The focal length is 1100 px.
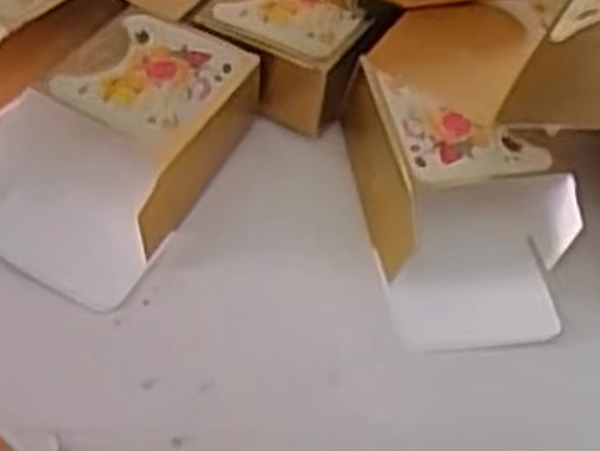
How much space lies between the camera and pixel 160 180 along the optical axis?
1.550 feet

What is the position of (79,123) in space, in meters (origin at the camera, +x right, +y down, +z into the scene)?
(-0.096, -0.044, 0.474)

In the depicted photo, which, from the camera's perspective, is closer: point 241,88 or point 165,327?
point 165,327

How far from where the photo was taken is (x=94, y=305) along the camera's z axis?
455 mm

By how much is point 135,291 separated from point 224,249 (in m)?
0.051

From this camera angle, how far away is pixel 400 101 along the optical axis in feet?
1.665

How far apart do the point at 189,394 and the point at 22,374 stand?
6.7 cm

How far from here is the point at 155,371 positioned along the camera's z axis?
1.448 feet

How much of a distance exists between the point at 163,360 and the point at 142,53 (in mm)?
147

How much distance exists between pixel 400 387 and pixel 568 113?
0.441 ft

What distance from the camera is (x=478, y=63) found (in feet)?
1.812

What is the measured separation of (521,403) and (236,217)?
5.78 inches

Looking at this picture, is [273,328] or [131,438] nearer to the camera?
[131,438]

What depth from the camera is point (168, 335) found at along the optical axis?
456 mm

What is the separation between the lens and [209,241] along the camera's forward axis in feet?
1.623

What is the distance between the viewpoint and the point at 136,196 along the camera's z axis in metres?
0.465

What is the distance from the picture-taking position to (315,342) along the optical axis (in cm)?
46.6

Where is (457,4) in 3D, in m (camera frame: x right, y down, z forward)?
(0.076, -0.108, 0.550)

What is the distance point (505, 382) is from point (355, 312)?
0.221ft

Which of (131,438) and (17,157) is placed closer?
(131,438)

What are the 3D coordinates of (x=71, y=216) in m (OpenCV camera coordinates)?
(-0.097, -0.004, 0.464)
